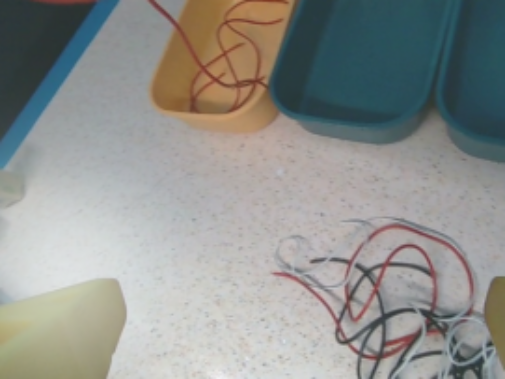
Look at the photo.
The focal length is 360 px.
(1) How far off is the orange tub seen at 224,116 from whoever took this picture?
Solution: Approximately 38.5 centimetres.
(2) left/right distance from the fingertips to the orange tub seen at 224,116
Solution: Around 8.1 centimetres to the left.
